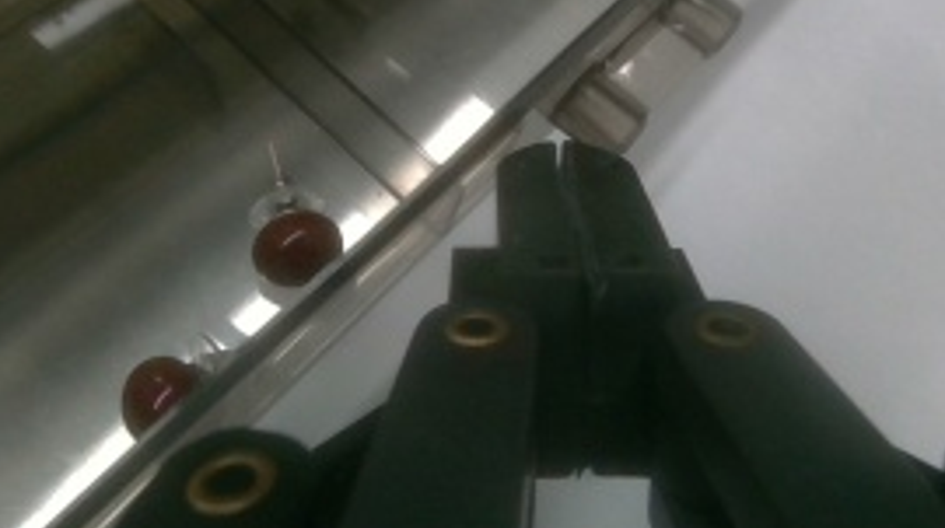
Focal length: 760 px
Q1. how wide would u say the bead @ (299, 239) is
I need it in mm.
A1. About 14 mm

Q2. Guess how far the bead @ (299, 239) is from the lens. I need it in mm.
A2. About 126 mm

